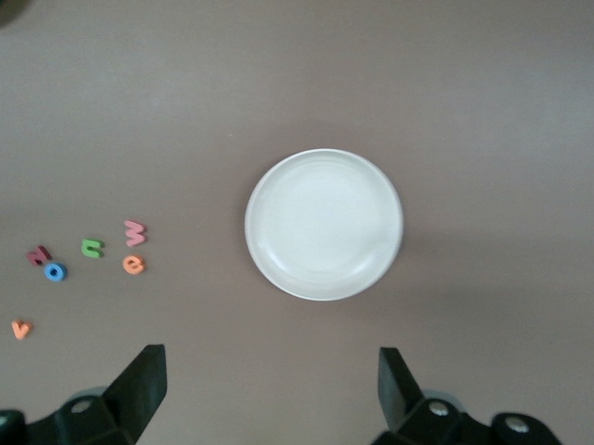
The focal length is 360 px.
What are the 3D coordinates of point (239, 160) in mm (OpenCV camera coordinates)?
(-75, -80, 472)

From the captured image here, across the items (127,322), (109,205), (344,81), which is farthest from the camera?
(127,322)

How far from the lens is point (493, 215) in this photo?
0.482m

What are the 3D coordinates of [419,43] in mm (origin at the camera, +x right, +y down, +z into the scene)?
(150, -220, 441)

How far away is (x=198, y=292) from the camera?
0.510 meters

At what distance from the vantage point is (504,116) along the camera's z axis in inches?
17.98

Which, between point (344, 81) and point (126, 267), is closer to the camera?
point (344, 81)

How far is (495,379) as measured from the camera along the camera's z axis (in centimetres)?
53.0

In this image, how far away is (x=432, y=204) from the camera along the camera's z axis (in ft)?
1.576

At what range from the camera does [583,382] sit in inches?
20.80

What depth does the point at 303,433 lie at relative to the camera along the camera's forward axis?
0.553 meters

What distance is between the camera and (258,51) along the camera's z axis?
1.462 feet

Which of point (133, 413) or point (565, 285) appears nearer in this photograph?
point (133, 413)

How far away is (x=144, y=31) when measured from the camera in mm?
443

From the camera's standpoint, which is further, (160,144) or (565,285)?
(565,285)

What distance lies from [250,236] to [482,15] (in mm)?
393

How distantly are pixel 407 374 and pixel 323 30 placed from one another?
0.427 metres

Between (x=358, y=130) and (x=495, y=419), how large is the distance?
40.3 centimetres

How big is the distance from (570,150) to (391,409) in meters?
0.491

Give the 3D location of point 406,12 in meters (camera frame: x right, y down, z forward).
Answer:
(0.132, -0.254, 0.435)

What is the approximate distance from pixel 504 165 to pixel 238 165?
1.140 ft

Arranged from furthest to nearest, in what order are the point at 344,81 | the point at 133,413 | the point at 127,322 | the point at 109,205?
the point at 127,322, the point at 109,205, the point at 344,81, the point at 133,413

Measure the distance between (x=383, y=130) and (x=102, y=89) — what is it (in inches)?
14.19
